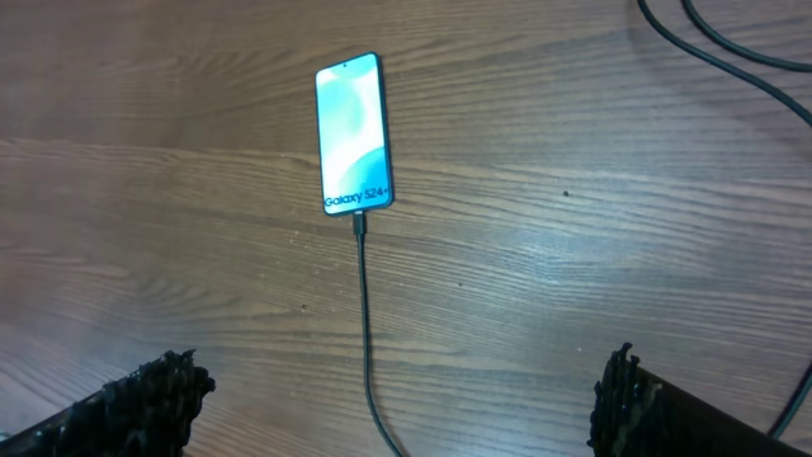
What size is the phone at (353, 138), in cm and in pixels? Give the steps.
Physical size ≈ 15.6 cm
Opposite edges: (348, 60), (358, 209)
Size in pixels = √((358 − 348)² + (209 − 60)²) = 149 px
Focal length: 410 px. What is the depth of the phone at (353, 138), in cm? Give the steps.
Depth = focal length × physical size ÷ size in pixels = 410 × 15.6 ÷ 149 = 42.9 cm
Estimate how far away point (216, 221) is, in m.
0.479
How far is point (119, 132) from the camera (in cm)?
56.7
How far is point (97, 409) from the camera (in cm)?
6.6
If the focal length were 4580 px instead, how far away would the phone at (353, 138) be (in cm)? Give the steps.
Depth = focal length × physical size ÷ size in pixels = 4580 × 15.6 ÷ 149 = 479.5 cm
